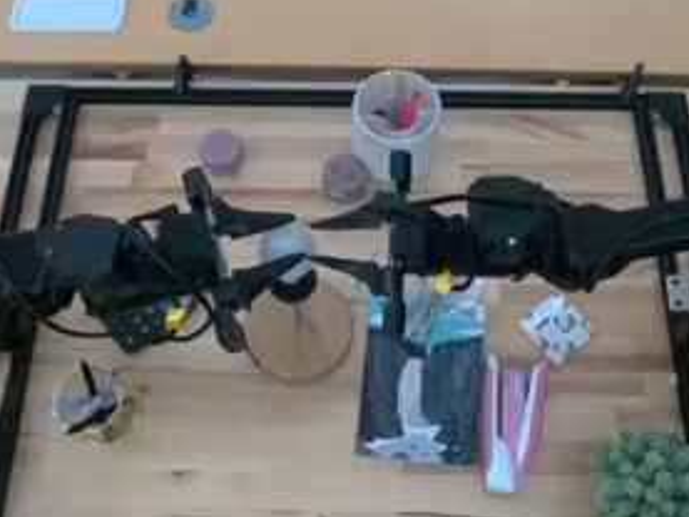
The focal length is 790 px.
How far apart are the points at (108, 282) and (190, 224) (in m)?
0.088
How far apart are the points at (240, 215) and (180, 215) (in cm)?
8.2
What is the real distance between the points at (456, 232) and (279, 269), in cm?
17.3
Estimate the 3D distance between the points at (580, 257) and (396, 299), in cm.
17.4
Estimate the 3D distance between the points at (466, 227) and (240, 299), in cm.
22.4
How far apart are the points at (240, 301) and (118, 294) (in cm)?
11.4
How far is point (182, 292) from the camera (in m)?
0.757
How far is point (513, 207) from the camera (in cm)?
67.9
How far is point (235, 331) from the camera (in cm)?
72.3
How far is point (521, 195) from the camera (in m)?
0.686
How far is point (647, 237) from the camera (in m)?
0.715
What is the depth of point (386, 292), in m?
0.765
